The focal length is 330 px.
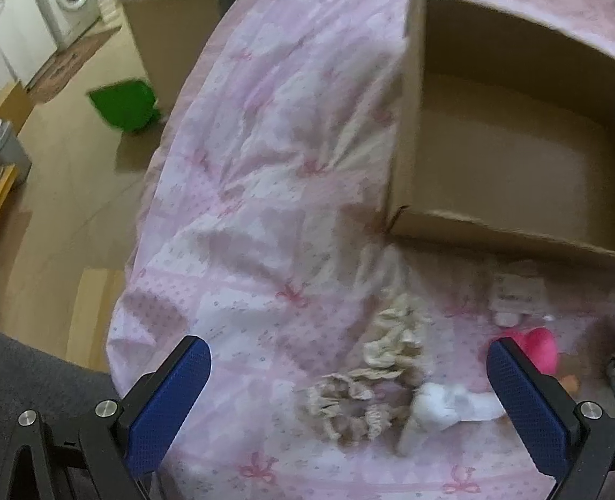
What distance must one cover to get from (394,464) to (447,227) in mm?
155

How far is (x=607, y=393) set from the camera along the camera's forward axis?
16.8cm

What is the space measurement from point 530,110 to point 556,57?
75 mm

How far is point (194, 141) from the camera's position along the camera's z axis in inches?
11.81

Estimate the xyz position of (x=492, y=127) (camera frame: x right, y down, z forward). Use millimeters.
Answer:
(176, -119, 267)

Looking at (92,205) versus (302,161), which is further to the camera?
(92,205)

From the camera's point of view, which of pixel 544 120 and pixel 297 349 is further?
pixel 544 120

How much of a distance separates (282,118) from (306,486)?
309 mm

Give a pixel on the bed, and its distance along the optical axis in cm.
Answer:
(267, 177), 27.9 cm

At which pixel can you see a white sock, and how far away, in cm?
(451, 405), 16.8 cm

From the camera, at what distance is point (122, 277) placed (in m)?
0.647

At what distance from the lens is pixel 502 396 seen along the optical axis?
86 mm

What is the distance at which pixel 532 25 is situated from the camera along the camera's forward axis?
0.173 m

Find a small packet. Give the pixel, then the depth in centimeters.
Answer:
[516,292], 21.5 centimeters

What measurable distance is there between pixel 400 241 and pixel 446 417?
14.0cm

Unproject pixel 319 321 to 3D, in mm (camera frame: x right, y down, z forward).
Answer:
(7, 49, 226)

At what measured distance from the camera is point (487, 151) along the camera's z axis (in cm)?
26.4

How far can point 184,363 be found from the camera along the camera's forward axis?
0.095 meters

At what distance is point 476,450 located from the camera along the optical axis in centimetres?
17.1

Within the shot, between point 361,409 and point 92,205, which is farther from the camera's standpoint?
point 92,205

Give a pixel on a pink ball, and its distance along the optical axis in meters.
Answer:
(540, 346), 0.174 meters

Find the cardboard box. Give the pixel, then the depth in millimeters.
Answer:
[540,241], 165 millimeters
